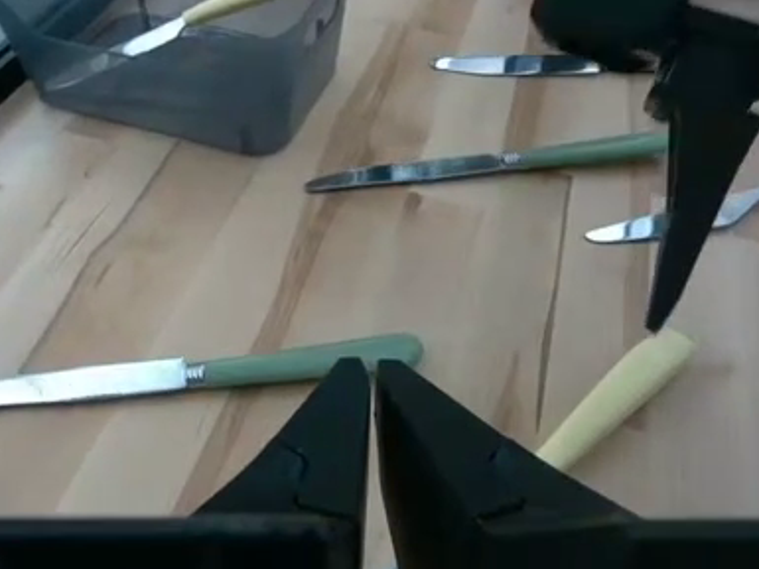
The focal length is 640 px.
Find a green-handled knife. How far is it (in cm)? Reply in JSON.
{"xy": [135, 379], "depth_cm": 28.4}
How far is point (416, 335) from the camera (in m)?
0.301
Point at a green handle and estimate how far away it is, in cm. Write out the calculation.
Pixel: (296, 365)
Edge pixels: (203, 378), (421, 347)
Size in pixels = √((421 - 203)² + (378 - 347)²) = 220 px
Physical size ≈ 9.8 cm
Depth = focal length × physical size / size in pixels = 640 × 9.8 / 220 = 28.5 cm
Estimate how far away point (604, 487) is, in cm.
25.5
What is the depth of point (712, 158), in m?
0.183
